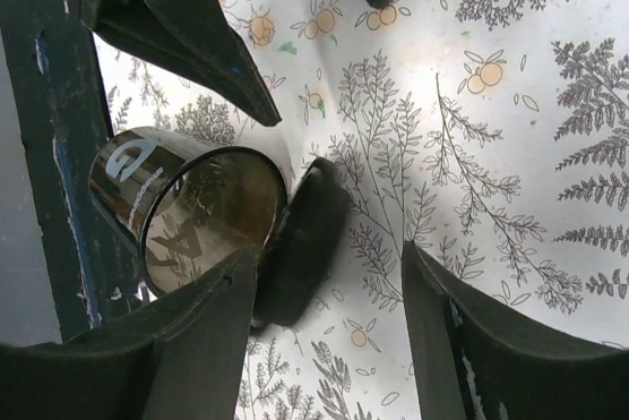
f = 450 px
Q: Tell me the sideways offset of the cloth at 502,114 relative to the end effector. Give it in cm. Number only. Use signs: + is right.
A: 7.7
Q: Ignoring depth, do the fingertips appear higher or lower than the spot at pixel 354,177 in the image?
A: Lower
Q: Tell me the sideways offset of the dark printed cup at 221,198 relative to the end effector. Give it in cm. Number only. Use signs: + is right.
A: -6.3
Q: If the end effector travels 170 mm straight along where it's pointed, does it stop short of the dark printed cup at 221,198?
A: No
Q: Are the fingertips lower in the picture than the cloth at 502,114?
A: Yes
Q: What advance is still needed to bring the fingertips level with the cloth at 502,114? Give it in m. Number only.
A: 0.075
